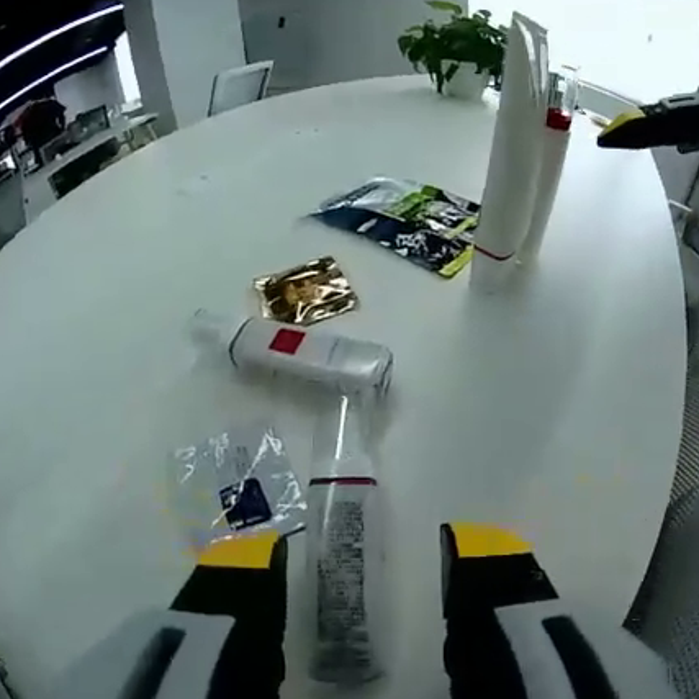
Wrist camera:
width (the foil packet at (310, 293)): 63 millimeters
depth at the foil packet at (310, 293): 235 millimeters
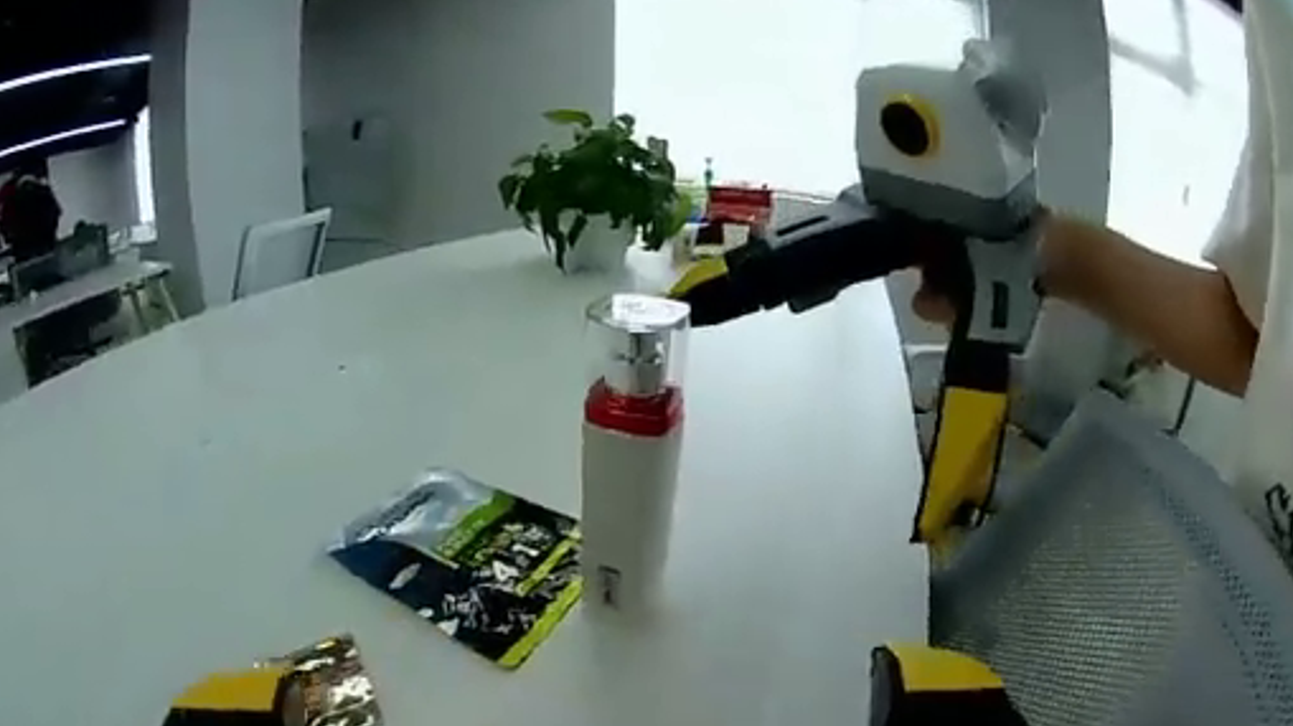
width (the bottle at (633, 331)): 41 millimeters
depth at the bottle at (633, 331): 204 millimeters
